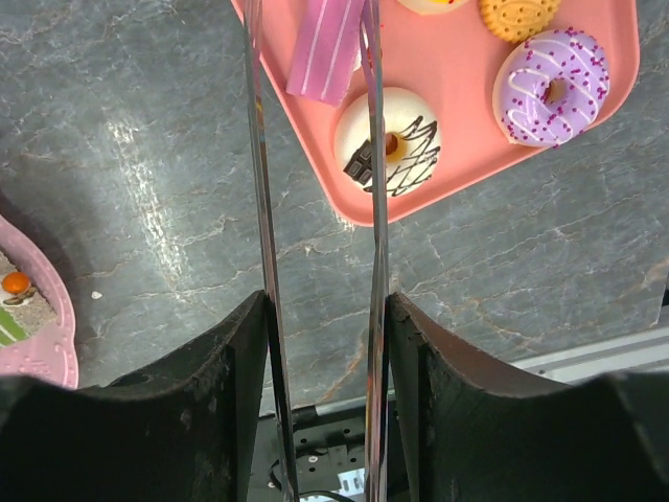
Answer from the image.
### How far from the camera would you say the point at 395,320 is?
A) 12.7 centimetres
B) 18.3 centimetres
A

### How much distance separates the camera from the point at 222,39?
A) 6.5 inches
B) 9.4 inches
B

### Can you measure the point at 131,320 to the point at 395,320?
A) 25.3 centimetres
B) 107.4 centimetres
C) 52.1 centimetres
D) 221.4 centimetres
A

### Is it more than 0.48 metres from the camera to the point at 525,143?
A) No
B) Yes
A

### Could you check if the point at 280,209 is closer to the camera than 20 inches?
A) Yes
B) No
A

